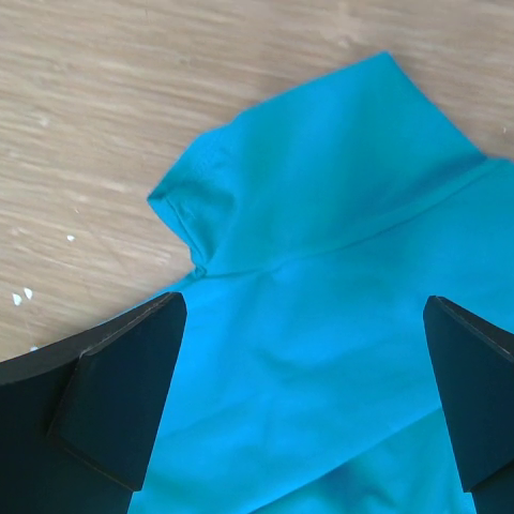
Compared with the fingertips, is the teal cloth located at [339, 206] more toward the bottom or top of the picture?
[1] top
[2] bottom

[1] top

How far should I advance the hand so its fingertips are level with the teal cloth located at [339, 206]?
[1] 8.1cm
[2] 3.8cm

[1] 8.1cm

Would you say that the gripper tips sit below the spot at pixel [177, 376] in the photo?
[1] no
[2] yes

[1] no

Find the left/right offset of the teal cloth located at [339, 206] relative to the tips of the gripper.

right 1.9cm

